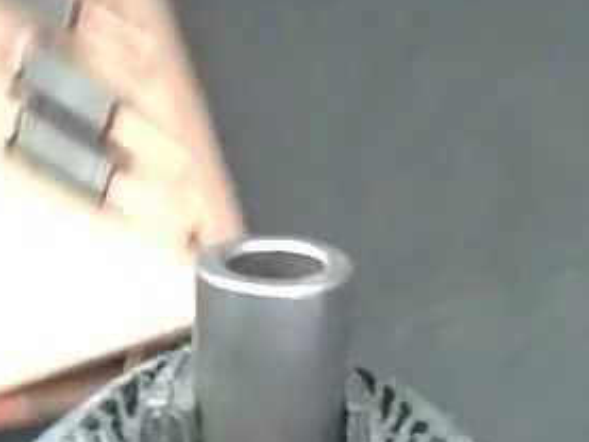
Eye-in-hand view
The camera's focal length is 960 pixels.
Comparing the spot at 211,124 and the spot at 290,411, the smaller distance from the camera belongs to the spot at 290,411.
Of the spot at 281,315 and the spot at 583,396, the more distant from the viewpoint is the spot at 583,396.
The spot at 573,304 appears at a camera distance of 291 mm.
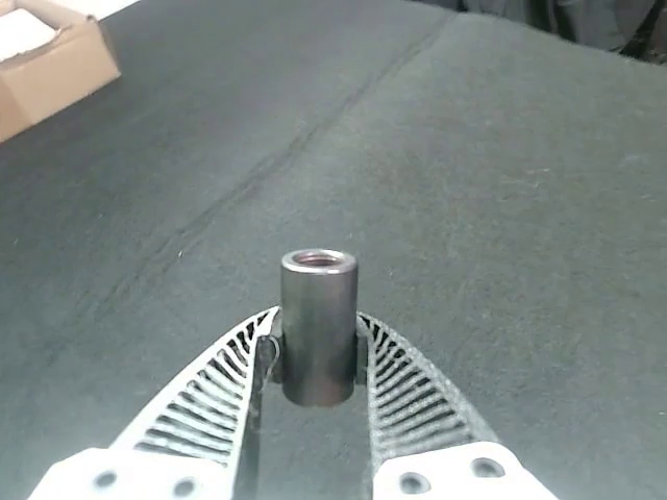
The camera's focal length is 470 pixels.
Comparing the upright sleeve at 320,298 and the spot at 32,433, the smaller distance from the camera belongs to the upright sleeve at 320,298.
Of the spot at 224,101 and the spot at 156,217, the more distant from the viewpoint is the spot at 224,101.
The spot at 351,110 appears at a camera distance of 376 mm.
